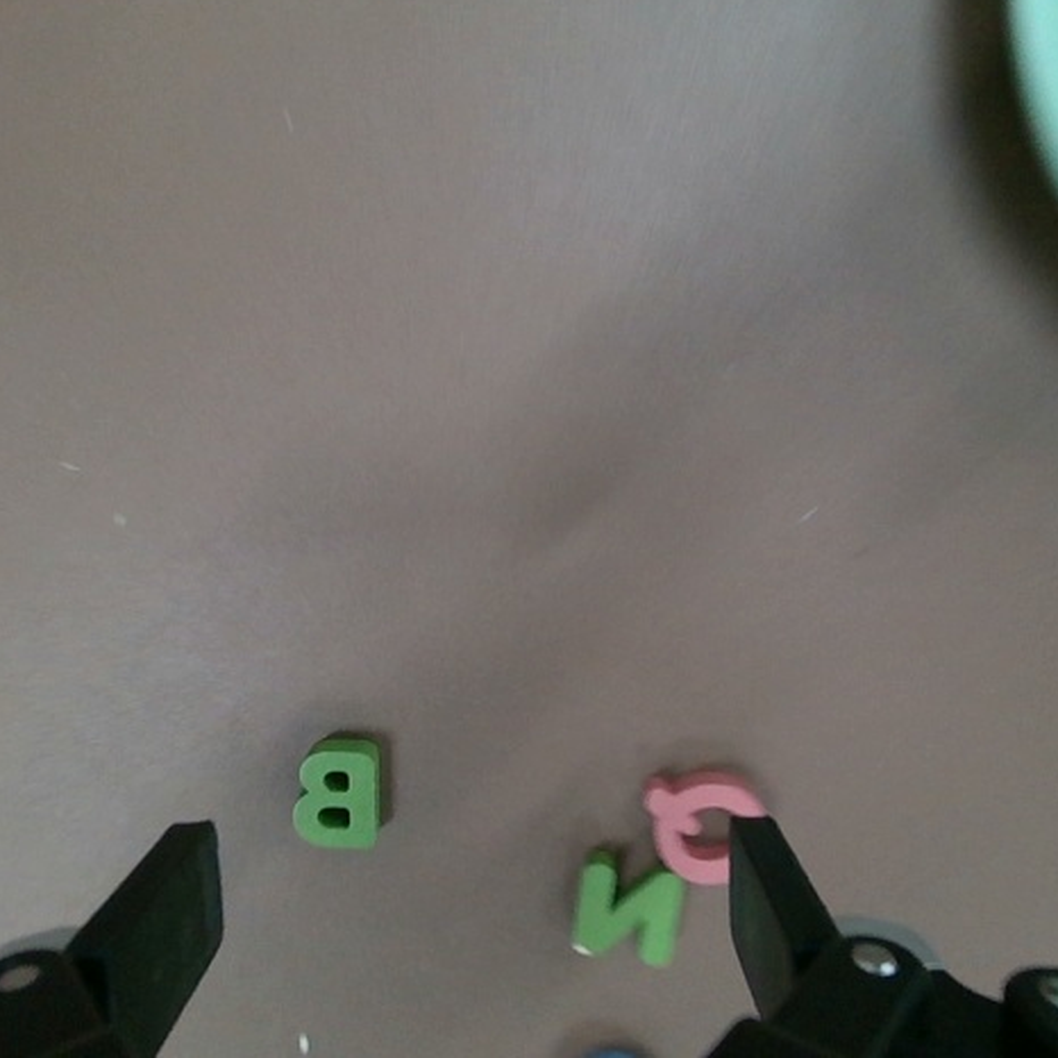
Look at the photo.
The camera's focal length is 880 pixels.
In reality, the small green letter near <337, 809> is 2.3 cm wide.
As far as I can tell, the small green letter near <337, 809> is 26.6 cm from the camera.
In the real world, the longest dimension of the small green letter near <337, 809> is about 3.3 cm.
